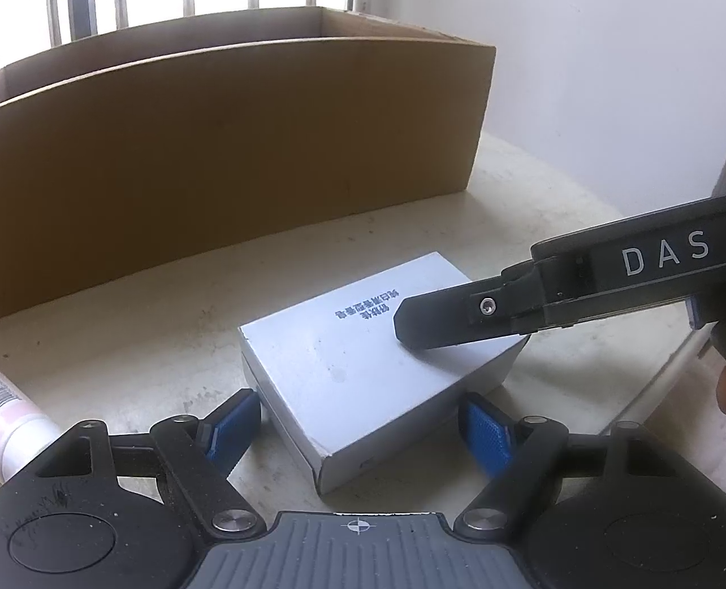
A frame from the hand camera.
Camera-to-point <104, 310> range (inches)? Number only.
8
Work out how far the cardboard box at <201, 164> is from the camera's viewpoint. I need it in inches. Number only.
8
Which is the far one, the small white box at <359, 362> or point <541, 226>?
point <541, 226>
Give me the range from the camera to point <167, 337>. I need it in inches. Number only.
7
